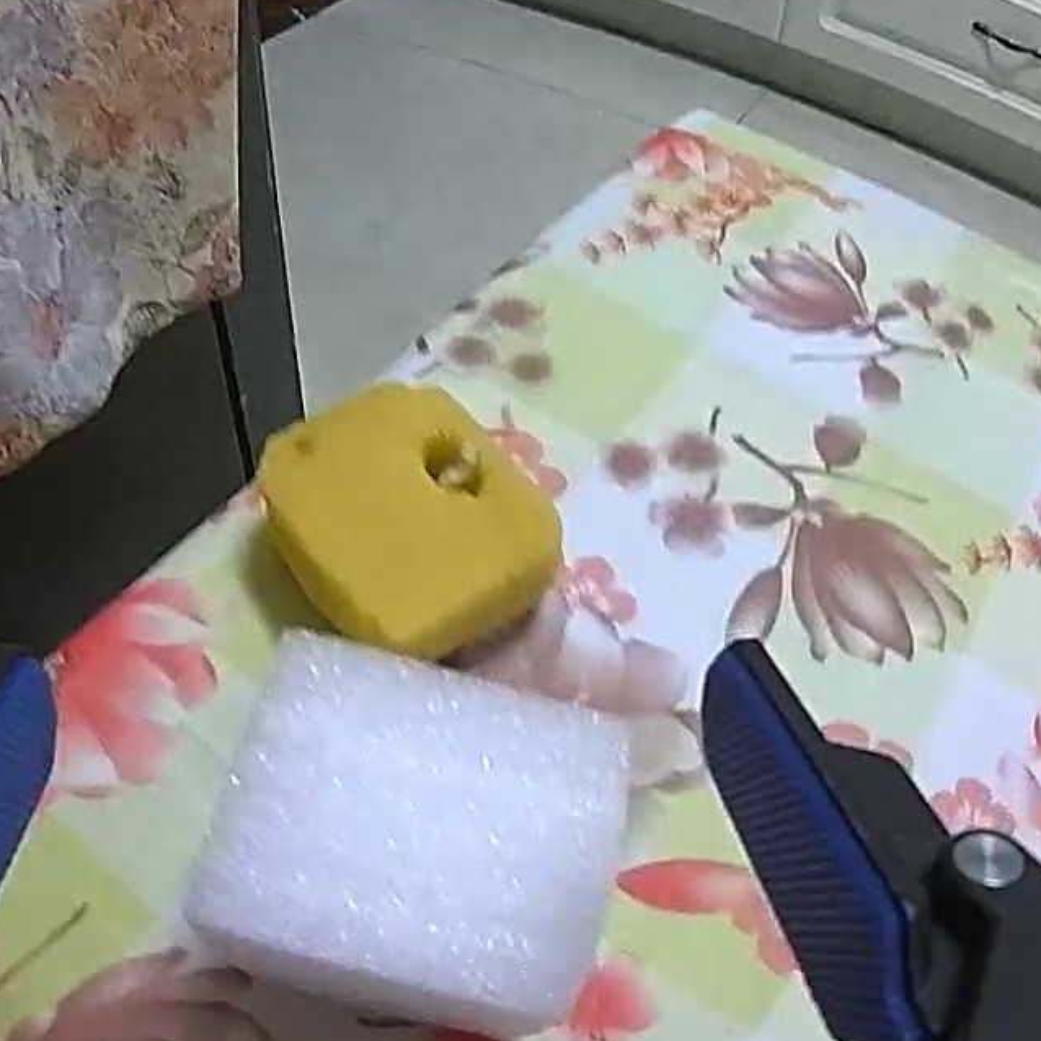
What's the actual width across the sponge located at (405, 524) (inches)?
Around 2 in across.

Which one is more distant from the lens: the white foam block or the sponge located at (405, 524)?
The sponge is more distant.

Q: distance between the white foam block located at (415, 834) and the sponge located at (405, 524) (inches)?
4 in or so.

